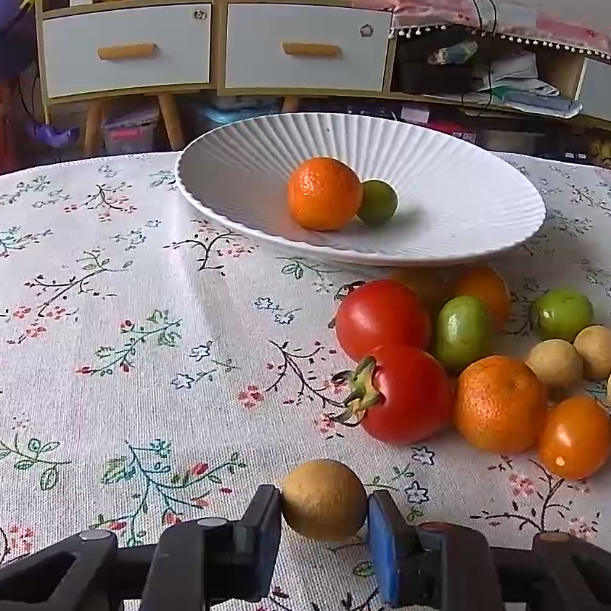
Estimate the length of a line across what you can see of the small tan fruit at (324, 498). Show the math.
Physical size ~ 2.3 cm
Edge pixels: (324, 459), (324, 540)
Size in the image = 540 - 459 = 81 px
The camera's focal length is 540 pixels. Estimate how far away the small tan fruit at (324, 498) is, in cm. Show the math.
Distance = focal length * physical size / size in the image = 540 * 2.3 / 81 = 15.3 cm
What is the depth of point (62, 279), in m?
0.253
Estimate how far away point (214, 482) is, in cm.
17.7
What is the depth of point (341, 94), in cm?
107.3
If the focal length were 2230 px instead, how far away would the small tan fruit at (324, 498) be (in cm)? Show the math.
Distance = focal length * physical size / size in the image = 2230 * 2.3 / 81 = 63.3 cm
